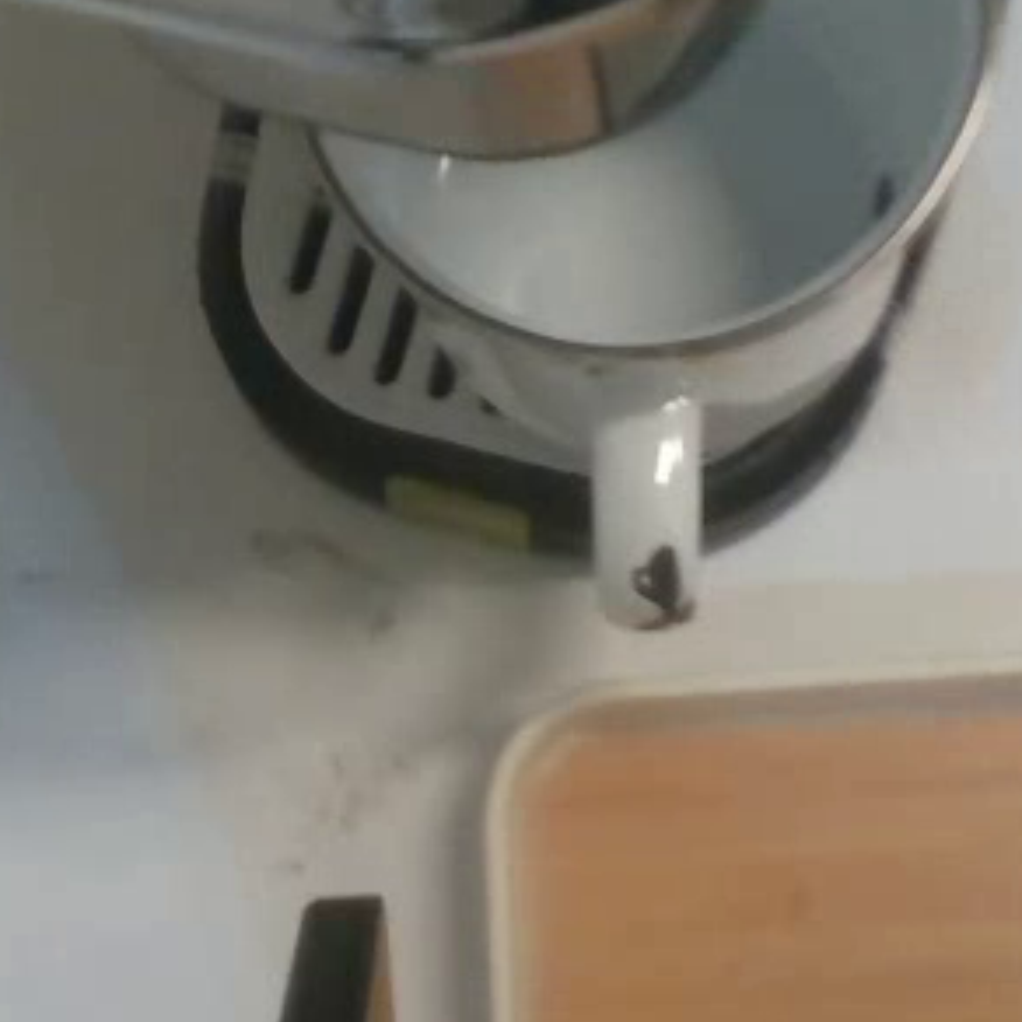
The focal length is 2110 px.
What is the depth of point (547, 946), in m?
0.335
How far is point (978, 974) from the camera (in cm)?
32.9
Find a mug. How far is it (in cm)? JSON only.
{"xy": [705, 260], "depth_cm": 26.7}
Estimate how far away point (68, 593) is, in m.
0.352
